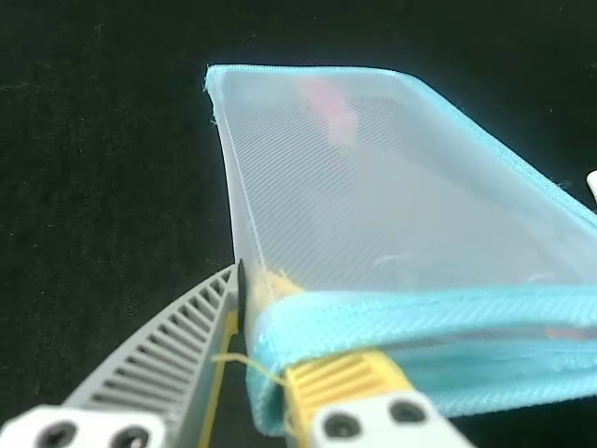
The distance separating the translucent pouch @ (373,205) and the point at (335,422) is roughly 155 millimeters.
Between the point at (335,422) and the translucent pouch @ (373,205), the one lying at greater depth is the translucent pouch @ (373,205).
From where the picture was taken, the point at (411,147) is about 251 millimeters away.
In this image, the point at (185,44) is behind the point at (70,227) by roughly 51 millimeters.
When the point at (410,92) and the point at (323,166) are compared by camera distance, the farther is the point at (410,92).
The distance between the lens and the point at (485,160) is 247 millimeters.
